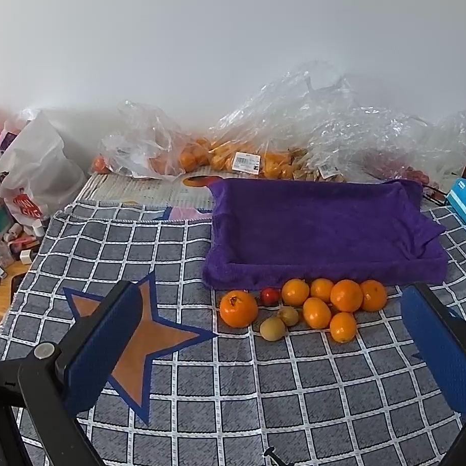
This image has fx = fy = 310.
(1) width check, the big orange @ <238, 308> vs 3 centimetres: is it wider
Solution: yes
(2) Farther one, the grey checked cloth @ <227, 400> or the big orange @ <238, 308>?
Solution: the big orange
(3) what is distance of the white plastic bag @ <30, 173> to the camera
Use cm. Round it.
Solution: 49 centimetres
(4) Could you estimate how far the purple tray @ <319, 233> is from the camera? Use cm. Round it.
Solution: 48 centimetres
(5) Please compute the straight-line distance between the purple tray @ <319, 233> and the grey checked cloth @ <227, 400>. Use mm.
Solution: 292 millimetres
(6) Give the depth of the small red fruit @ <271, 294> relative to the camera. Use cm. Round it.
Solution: 35 centimetres
